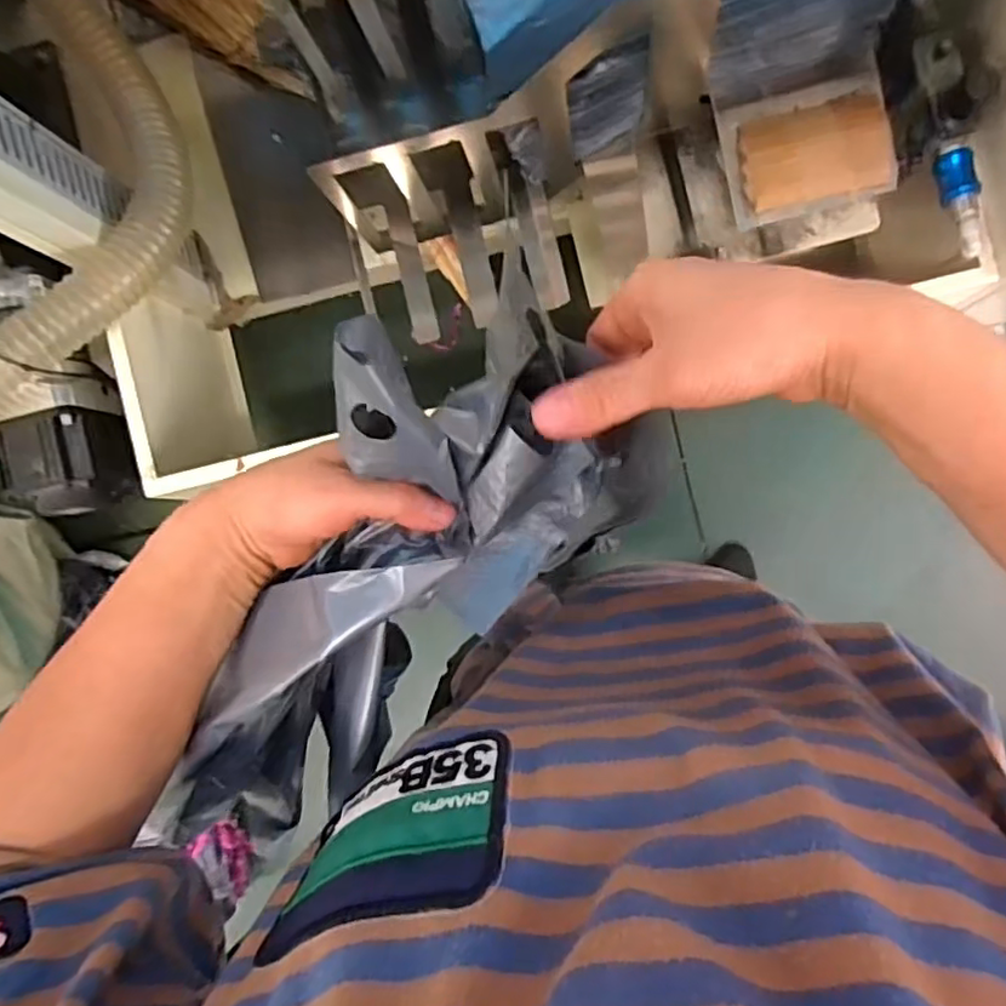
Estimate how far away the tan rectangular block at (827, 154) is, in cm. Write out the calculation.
Edge pixels: (738, 171), (892, 137)
True size ≈ 15.9 cm
Size in the image = √((892 - 738)² + (171 - 137)²) = 158 px
Focal length ≈ 740 px
Depth = focal length × true size / size in the image = 740 × 15.9 / 158 = 74.5 cm
